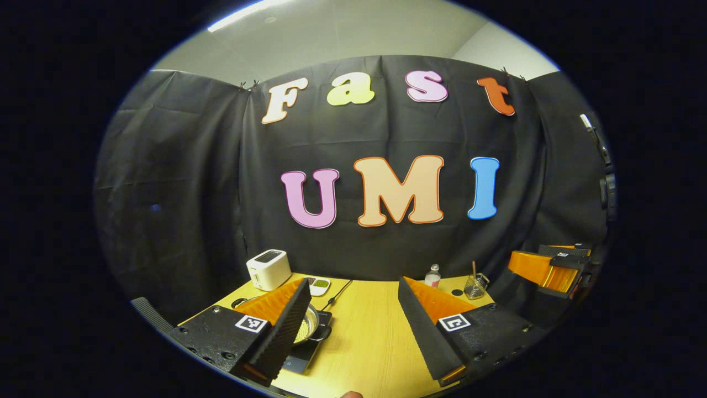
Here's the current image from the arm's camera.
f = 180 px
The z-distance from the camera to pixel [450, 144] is 56.4 cm.
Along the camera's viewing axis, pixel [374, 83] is 58.6 cm out.
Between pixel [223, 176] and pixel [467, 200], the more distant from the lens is pixel [223, 176].
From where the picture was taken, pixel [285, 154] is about 72.2 cm away.
